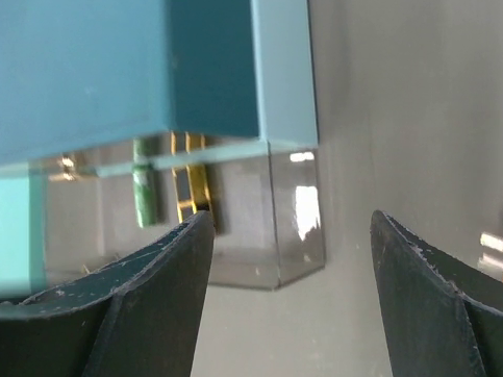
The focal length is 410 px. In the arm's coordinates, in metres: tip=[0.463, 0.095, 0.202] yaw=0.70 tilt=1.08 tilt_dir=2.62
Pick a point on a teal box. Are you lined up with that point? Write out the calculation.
Teal box: at (122, 24)
Going straight down, the gripper lands at: (425, 213)
Error right in the picture ≈ -0.132 m
Error up in the picture ≈ 0.112 m
Picture right, in the arm's axes = (cos(yaw), sin(yaw)) = (cos(0.70), sin(0.70)) = (0.765, 0.644)
Picture up, in the arm's axes = (-sin(yaw), cos(yaw)) = (-0.644, 0.765)
Move = error right × picture right + error up × picture up = -0.132 × (0.765, 0.644) + 0.112 × (-0.644, 0.765) = (-0.173, 0.001) m
Goal = tip + move = (0.463, 0.095) + (-0.173, 0.001) = (0.290, 0.096) m
Distance to move = √((-0.173)² + 0.001²) = 0.173 m
Lined up (within 0.02 m)? 0.173 ≥ 0.02, so no
